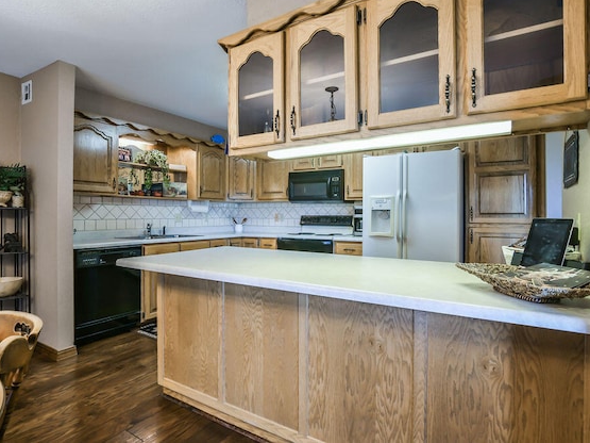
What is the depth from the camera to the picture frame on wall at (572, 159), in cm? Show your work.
Opposite edges: (572, 132), (571, 186)
True span parallel to the image plane ~ 26.7 cm
Apparent span = sqrt((572 - 571)**2 + (186 - 132)**2) = 54 px
Focal length ~ 340 px
Depth = focal length * true span / apparent span = 340 * 26.7 / 54 = 168.1 cm
